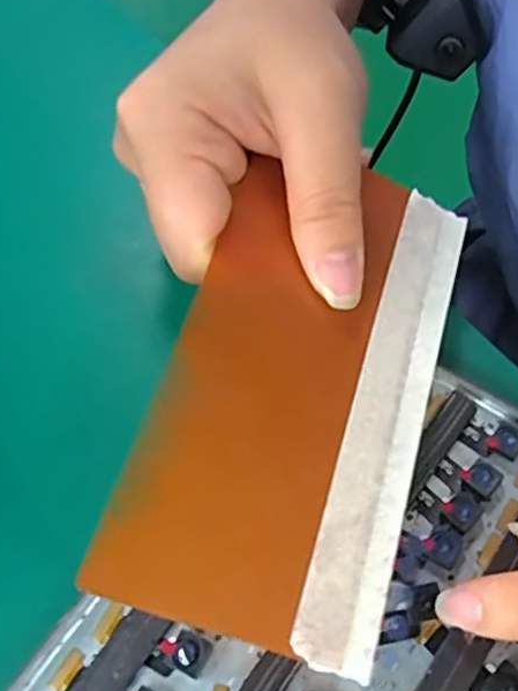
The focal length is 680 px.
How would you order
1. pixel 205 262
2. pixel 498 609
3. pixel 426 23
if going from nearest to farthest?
pixel 498 609 → pixel 205 262 → pixel 426 23

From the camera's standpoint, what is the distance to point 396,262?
19.3cm

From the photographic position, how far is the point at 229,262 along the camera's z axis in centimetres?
17.3

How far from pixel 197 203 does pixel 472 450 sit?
0.331 ft

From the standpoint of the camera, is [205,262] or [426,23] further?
[426,23]

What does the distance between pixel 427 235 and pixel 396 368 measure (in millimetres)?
46

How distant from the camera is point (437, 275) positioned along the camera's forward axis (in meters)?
0.196

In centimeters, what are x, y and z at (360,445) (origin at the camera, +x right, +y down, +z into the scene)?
(2.5, 2.5, 16.7)

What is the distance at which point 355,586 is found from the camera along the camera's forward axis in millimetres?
154

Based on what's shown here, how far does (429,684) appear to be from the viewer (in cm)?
15.8

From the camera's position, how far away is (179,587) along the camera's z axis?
0.446 ft

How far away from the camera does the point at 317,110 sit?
0.549ft

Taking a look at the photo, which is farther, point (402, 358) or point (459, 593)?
point (402, 358)

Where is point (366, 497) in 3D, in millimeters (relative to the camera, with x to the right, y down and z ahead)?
(26, 37, 163)

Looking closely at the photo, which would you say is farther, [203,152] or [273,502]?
[203,152]

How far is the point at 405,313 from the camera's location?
18.8 cm

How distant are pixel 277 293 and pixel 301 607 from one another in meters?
0.075

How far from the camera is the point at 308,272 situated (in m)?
0.177

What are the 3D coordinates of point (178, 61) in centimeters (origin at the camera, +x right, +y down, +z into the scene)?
(-2.0, -7.2, 17.5)

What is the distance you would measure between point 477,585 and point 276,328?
7.8cm

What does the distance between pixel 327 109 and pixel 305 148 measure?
0.011m

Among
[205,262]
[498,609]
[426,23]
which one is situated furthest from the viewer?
[426,23]

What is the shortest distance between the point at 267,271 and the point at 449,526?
83mm
